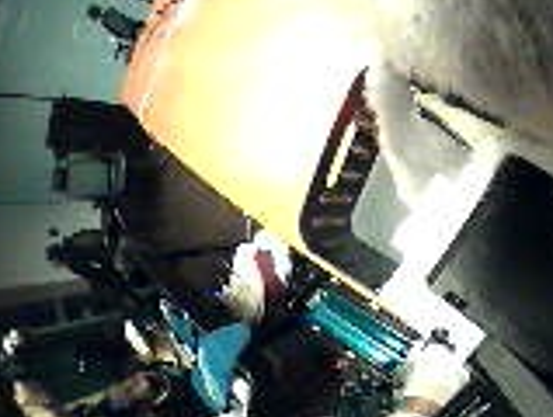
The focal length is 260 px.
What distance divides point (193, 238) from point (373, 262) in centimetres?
250.6

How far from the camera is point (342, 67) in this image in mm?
508

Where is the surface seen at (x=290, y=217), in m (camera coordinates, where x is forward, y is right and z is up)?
(0.604, 0.031, -0.020)

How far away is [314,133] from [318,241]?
0.261 m

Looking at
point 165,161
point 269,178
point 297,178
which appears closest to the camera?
point 297,178

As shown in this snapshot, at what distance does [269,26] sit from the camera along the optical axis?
0.686 m

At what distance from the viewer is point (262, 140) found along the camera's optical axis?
675 millimetres

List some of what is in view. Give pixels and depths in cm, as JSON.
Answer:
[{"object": "container", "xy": [353, 165], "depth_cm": 41.6}]

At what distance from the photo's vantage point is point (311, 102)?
1.853ft

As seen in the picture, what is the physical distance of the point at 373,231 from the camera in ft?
1.472

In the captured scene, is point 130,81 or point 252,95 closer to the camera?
point 252,95

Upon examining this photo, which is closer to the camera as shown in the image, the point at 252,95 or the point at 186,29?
the point at 252,95

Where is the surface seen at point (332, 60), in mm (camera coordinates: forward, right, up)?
(528, 108, 332)

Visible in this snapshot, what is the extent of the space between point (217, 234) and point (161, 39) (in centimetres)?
156.4

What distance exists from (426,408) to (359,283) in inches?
8.74

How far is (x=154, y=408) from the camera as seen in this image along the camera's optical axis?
70.9 centimetres

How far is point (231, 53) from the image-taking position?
81.2 centimetres

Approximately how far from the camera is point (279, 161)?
62.8cm
